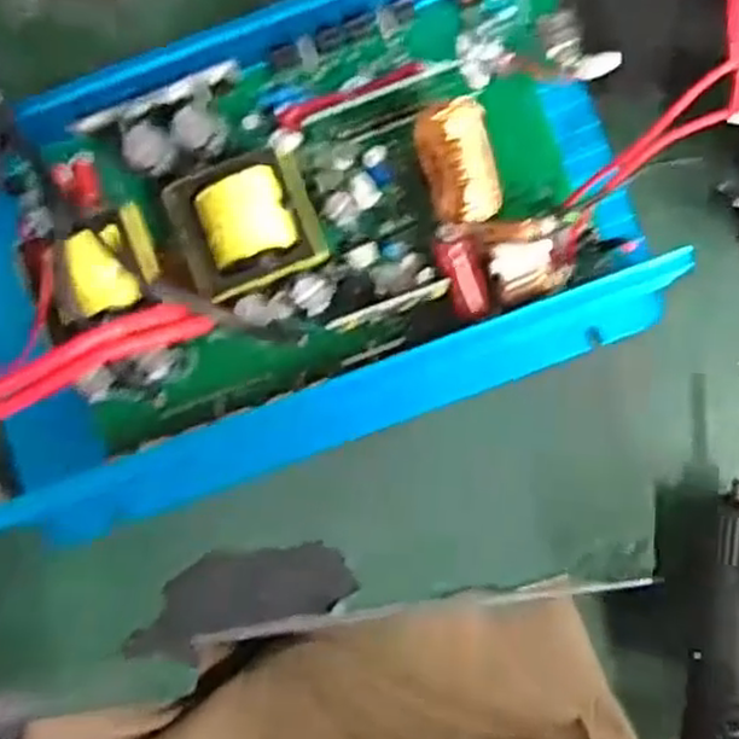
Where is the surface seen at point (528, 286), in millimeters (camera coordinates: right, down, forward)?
(57, -30, 297)

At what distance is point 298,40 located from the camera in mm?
312

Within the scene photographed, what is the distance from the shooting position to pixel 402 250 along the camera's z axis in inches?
12.75

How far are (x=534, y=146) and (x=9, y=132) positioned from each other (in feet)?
0.613

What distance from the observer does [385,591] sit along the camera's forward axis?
0.341 metres

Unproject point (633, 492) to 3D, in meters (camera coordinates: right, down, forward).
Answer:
(0.107, 0.049, 0.336)

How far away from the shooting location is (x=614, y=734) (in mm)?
455

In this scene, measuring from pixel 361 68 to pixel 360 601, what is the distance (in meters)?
0.212

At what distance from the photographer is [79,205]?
316 millimetres

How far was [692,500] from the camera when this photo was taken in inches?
13.14

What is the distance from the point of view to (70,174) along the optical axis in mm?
311

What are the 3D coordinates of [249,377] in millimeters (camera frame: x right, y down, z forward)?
(-46, 3, 328)

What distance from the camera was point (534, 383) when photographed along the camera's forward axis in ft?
1.094

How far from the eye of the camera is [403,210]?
0.325 meters
